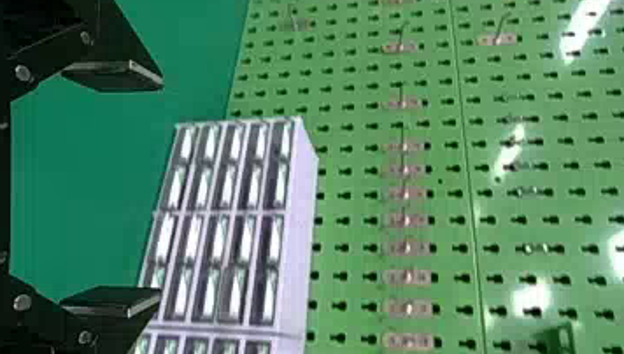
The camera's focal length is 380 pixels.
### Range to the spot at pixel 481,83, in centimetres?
It's 74.5 cm away.

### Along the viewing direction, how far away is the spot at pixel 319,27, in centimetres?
90.5 cm or so.

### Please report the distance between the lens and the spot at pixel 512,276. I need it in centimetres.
It's about 57.9 cm away.

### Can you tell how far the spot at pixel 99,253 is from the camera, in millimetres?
The camera is 493 mm from the spot at pixel 99,253.

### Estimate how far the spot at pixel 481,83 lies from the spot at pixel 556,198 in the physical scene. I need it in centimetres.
I get 26.9 cm.

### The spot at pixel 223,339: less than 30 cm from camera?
Nope

